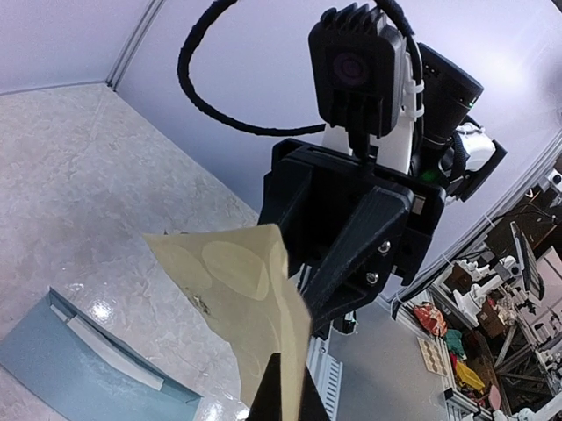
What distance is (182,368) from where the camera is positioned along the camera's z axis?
334mm

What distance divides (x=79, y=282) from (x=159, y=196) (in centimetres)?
25.3

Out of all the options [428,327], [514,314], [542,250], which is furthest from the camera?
[542,250]

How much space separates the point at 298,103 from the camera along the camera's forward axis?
69.2cm

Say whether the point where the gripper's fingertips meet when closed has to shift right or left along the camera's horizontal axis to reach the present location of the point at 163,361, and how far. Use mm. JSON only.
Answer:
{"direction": "left", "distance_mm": 144}

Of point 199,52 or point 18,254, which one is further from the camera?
point 199,52

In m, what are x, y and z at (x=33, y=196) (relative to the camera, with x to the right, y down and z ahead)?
(-0.356, -0.020, 0.346)

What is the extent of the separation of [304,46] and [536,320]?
170.36 inches

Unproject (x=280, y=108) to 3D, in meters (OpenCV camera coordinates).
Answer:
(-0.003, -0.242, 0.706)

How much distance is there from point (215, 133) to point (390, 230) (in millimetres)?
703

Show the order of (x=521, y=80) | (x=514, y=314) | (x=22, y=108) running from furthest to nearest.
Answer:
(x=514, y=314) > (x=521, y=80) > (x=22, y=108)

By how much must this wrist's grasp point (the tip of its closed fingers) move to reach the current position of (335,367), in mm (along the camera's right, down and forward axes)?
(95, 227, 406)

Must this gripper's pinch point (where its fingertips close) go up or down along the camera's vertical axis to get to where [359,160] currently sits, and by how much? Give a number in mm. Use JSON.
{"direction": "up", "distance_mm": 78}

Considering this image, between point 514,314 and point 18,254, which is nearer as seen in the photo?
point 18,254

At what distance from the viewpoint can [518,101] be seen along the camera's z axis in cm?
55.6

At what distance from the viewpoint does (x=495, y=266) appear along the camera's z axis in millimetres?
719

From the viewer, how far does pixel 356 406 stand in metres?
0.45

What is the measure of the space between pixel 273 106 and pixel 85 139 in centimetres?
42.5

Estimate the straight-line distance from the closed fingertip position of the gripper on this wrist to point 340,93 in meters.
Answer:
0.10

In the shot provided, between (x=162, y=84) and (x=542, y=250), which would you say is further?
(x=542, y=250)

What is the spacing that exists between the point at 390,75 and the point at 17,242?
1.387ft

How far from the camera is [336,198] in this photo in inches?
6.04

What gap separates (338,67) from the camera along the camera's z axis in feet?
0.36

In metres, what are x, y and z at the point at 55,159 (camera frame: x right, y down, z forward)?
(-0.378, -0.087, 0.419)

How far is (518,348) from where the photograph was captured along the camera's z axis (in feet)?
8.35

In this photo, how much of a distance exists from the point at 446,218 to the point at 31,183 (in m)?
0.86

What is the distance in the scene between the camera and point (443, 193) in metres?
0.14
